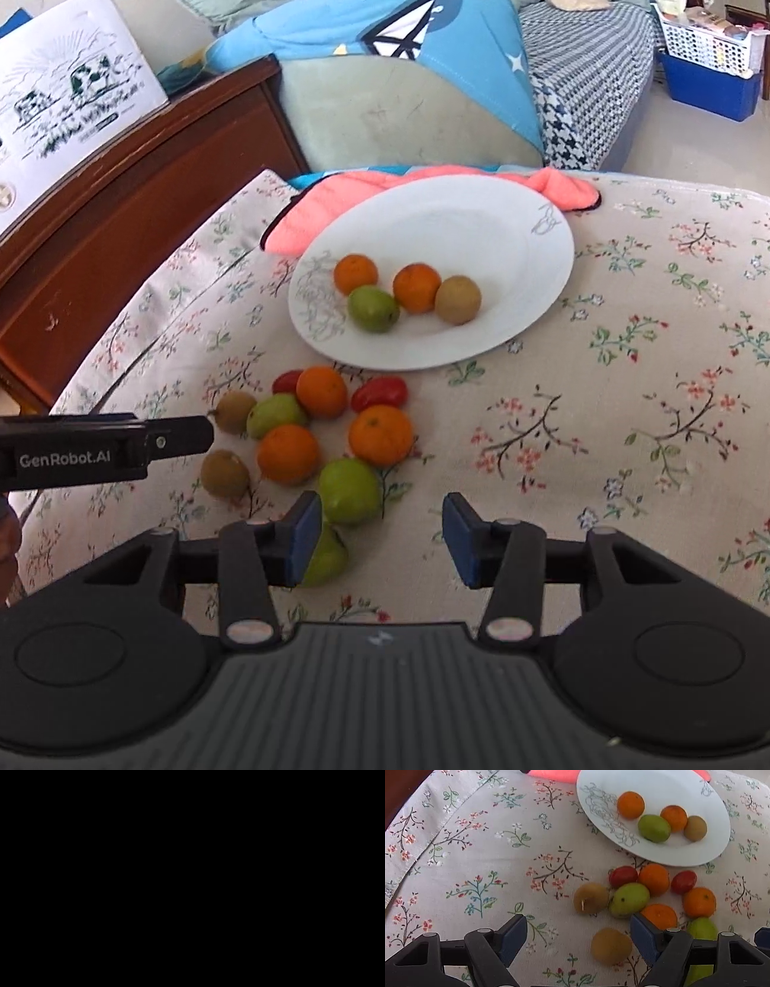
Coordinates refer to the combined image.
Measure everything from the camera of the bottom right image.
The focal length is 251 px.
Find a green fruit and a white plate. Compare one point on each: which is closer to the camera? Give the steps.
Green fruit: pixel (654, 827), depth ≈ 24.7 cm
White plate: pixel (653, 774), depth ≈ 33.4 cm
Depths: 24.7 < 33.4
Closer to the camera: green fruit
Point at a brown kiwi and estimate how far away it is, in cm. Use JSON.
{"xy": [695, 827], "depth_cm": 25.7}
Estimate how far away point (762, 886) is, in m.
0.246
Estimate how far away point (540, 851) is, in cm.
24.5
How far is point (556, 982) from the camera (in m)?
0.173
